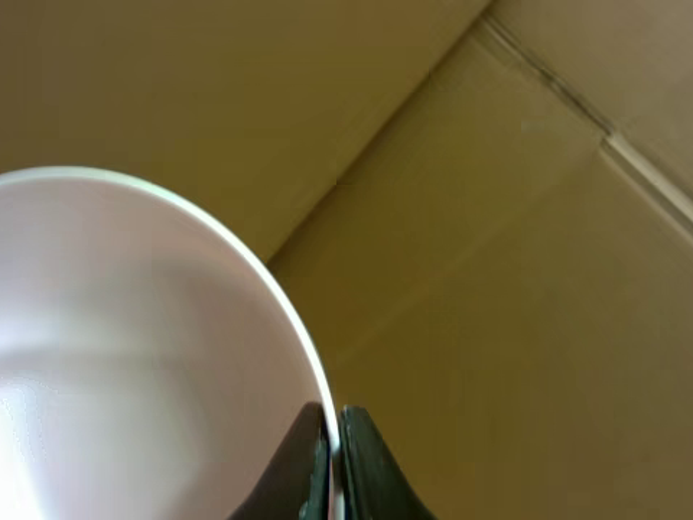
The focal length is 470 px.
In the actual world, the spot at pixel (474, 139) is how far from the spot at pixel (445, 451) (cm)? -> 37.3 centimetres
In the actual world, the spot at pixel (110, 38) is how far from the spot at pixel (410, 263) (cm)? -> 39.5 centimetres
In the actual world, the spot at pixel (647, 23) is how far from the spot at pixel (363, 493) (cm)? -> 53.1 centimetres
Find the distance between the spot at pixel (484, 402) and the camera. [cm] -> 54.8 centimetres
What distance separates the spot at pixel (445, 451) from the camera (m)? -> 0.576 metres
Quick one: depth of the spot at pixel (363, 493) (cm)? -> 6.1 centimetres
